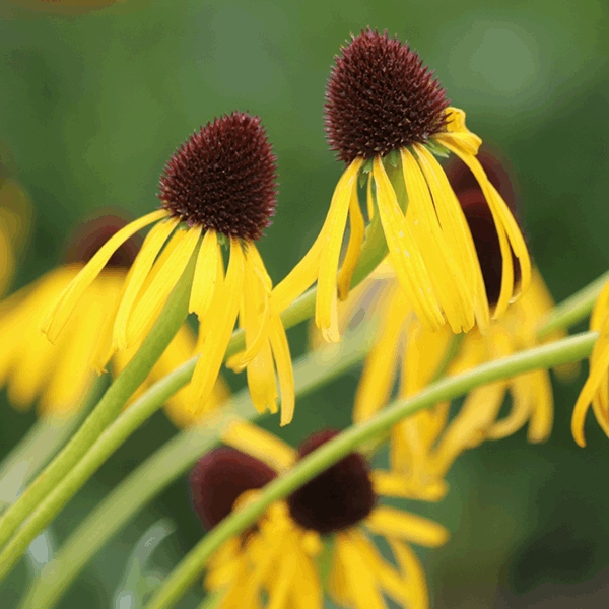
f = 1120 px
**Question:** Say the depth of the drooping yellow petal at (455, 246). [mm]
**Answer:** 255 millimeters

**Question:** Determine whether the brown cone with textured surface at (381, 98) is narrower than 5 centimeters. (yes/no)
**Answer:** Yes

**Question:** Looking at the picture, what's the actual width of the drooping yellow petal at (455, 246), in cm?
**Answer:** 0.8 centimeters

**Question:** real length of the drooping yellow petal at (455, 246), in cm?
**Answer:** 4.3 centimeters

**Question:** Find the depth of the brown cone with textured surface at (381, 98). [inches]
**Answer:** 11.2 inches

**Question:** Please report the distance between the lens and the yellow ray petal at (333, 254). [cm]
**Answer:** 25.2 centimeters

